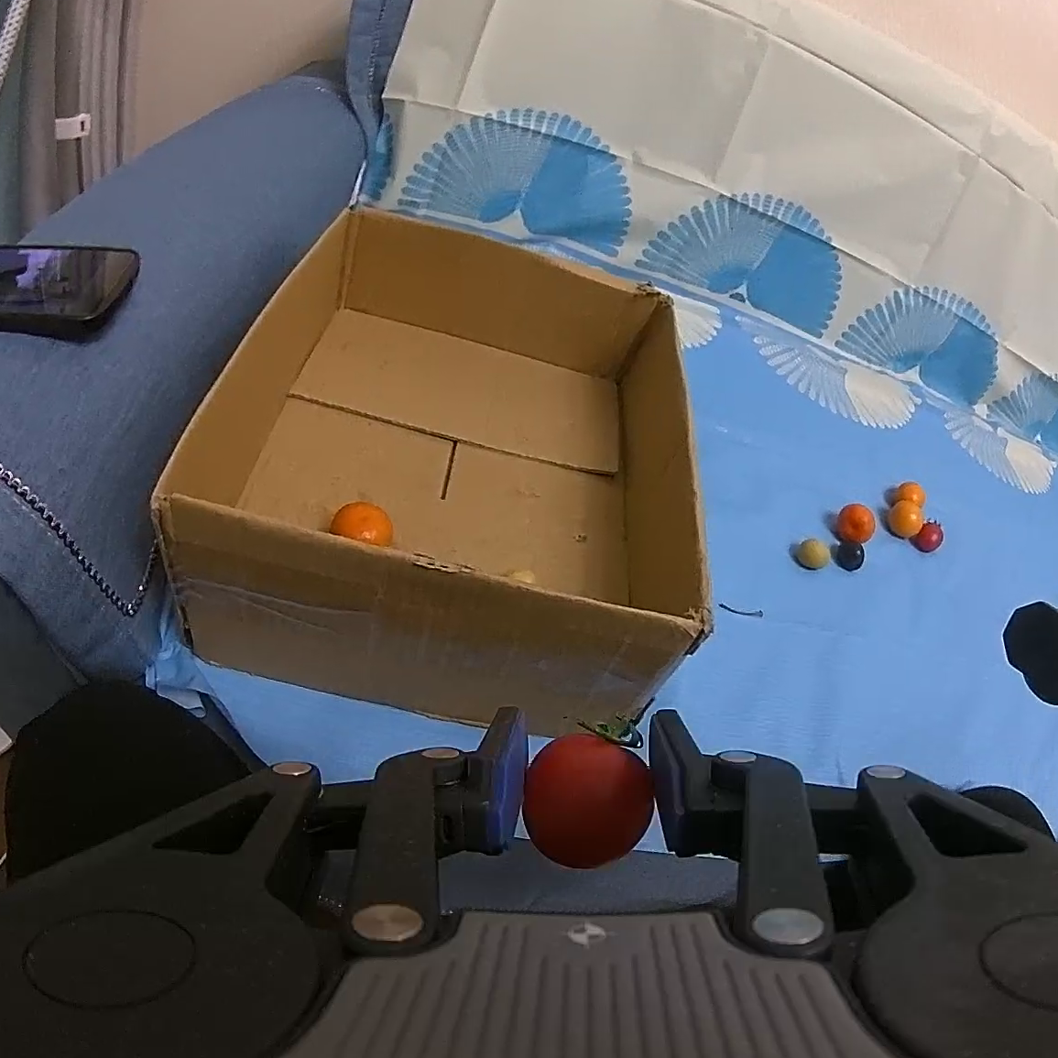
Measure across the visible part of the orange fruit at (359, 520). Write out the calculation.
Physical span ≈ 3.6 cm
Edge pixels: (334, 514), (393, 529)
Apparent span = sqrt((393 - 334)^2 + (529 - 514)^2) = 61 px
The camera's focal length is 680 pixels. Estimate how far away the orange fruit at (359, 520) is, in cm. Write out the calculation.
Depth = focal length * physical span / apparent span = 680 * 3.6 / 61 = 40.1 cm
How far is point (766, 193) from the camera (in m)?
0.712
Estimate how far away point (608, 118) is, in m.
0.649
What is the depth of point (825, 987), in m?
0.050
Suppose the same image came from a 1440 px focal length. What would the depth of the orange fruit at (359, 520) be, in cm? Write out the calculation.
Depth = focal length * physical span / apparent span = 1440 * 3.6 / 61 = 85.0 cm
